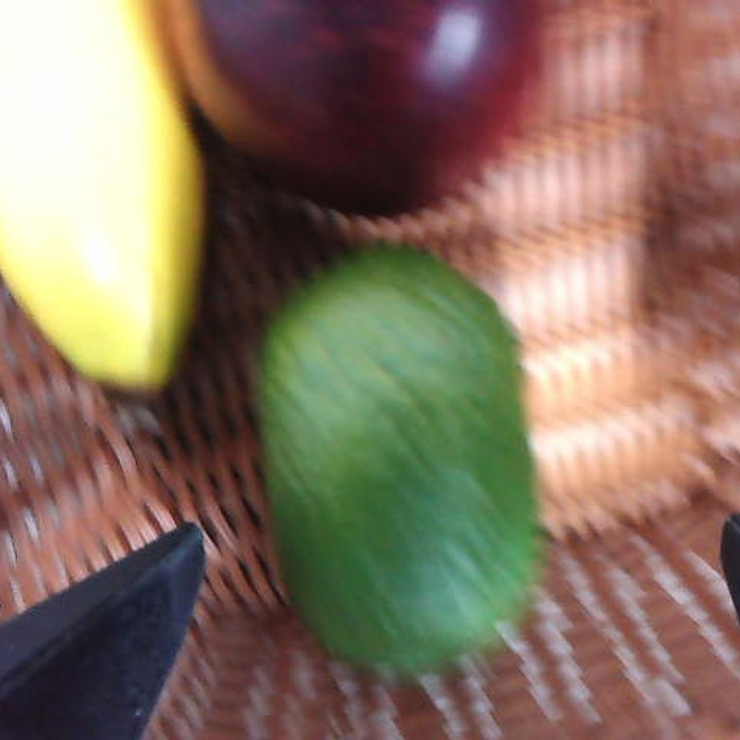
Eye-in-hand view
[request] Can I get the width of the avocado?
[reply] Approx. 1.9 inches
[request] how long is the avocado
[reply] Approx. 3.0 inches
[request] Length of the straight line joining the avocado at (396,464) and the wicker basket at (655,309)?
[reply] Approx. 3.7 inches
